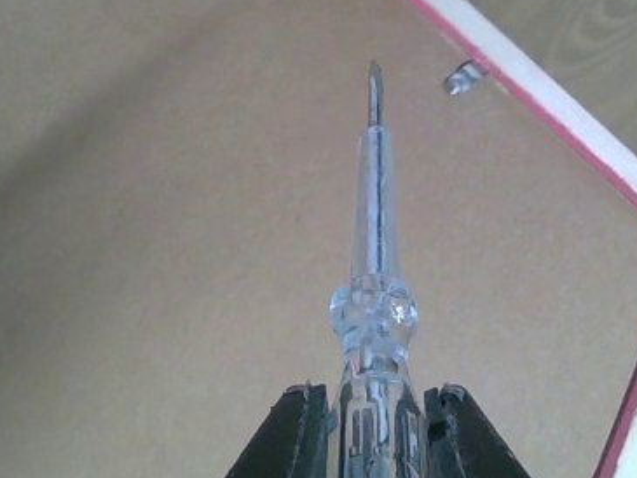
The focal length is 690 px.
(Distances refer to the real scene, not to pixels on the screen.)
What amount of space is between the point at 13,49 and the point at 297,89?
8.4cm

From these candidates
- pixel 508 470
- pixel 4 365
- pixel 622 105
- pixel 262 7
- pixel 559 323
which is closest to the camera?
pixel 508 470

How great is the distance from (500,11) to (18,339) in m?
0.21

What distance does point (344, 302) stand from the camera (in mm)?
107

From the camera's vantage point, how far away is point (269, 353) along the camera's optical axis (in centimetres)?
20.8

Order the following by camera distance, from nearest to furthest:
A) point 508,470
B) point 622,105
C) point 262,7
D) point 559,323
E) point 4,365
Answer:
1. point 508,470
2. point 4,365
3. point 262,7
4. point 559,323
5. point 622,105

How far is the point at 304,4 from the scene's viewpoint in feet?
0.77

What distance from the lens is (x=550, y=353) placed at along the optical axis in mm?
247

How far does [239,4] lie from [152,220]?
3.10 inches

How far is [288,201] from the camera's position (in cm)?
21.6

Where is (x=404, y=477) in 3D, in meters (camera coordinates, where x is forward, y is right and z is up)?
(0.070, 0.009, -0.024)

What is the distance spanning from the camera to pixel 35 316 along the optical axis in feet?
0.60

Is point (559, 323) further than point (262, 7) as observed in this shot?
Yes

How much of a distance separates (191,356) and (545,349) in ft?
0.42

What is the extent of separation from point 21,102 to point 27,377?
0.07 m

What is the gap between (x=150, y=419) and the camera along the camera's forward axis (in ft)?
0.64

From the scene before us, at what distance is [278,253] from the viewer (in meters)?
0.21

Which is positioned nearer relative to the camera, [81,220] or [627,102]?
[81,220]

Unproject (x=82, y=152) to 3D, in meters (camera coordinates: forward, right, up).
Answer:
(0.194, -0.065, 0.024)

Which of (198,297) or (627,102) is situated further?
(627,102)

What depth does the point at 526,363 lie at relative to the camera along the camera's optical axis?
24.2cm

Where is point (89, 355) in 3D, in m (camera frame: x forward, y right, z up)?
(0.188, -0.060, -0.030)

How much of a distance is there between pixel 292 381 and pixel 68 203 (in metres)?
0.08
